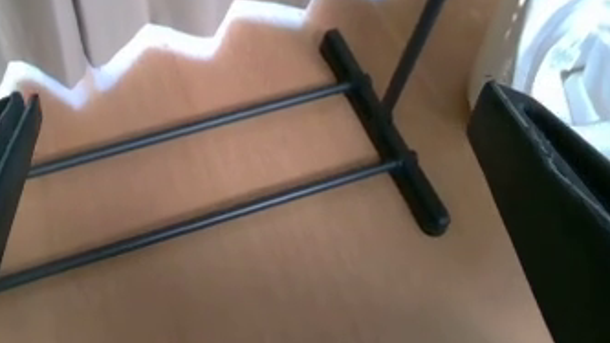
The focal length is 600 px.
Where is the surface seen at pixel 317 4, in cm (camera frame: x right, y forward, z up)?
(2.2, 119.9, 33.3)

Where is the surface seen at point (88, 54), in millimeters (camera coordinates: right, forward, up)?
(-374, 991, 203)

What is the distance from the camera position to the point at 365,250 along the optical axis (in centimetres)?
92.2

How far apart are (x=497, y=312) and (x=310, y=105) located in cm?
43.1

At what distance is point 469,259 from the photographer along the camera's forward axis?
941mm

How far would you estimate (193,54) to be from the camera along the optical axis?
1.089 m

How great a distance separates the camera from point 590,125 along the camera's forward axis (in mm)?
749

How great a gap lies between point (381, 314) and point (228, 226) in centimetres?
25.1

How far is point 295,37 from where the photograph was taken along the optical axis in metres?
1.145

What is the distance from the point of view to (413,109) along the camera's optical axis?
108.7cm

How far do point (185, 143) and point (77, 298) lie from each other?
30.1cm

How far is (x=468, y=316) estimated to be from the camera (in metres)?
0.891

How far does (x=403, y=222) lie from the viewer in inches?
37.70

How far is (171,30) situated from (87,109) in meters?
0.219

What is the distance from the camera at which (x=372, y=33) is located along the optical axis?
1177 mm

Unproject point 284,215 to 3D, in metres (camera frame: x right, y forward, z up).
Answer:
(-0.034, 0.934, -0.066)

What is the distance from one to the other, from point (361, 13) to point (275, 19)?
17.3 centimetres

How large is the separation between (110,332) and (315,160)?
16.39 inches
